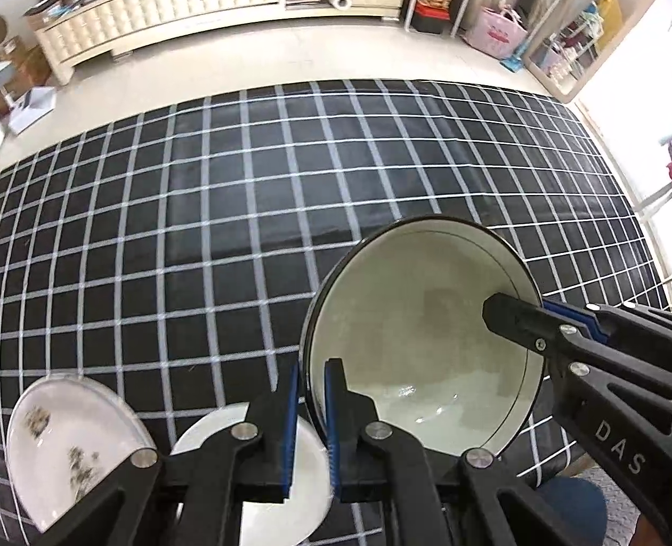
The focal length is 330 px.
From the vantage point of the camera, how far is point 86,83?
98.4cm

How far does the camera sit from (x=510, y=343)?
134mm

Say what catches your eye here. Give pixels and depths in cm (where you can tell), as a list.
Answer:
- pink basket (497, 31): 120.0 cm
- cream cabinet (209, 4)
- white grid (252, 222): 33.0 cm
- plain white plate (300, 462)
- large white bowl (422, 345): 15.4 cm

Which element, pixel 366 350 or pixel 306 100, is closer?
pixel 366 350

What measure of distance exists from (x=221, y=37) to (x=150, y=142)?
1.228 meters

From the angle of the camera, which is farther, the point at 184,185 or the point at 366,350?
the point at 184,185

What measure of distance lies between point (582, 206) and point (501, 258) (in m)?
0.451

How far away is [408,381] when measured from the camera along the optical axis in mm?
152

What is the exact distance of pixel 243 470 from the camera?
0.212 ft

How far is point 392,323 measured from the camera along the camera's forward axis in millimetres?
152

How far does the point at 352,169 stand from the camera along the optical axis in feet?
1.214

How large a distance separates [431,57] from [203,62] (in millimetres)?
1017

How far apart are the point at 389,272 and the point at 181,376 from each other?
225 millimetres

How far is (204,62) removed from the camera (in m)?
1.057

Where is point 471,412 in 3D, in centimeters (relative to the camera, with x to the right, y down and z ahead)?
(6.6, 6.5, 13.6)

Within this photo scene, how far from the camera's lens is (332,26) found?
1247 millimetres

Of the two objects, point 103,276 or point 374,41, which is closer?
point 103,276

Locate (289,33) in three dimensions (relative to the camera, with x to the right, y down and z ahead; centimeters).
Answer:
(-18.6, -109.6, 118.6)
